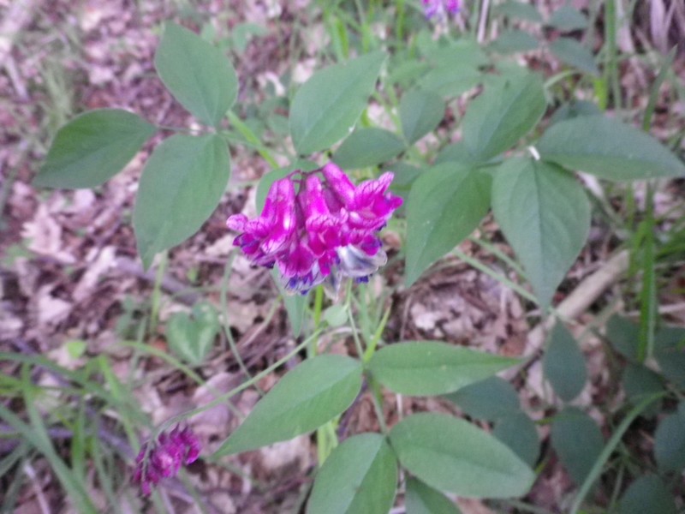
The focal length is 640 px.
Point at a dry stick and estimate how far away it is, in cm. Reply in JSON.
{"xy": [574, 305], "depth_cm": 28.7}
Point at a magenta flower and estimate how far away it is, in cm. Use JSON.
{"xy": [318, 228], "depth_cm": 16.8}
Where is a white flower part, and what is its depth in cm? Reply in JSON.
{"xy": [360, 261], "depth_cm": 18.2}
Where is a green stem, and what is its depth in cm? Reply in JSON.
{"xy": [241, 385], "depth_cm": 18.4}
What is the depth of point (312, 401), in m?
0.177
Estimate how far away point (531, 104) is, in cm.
19.3
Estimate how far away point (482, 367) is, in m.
0.179
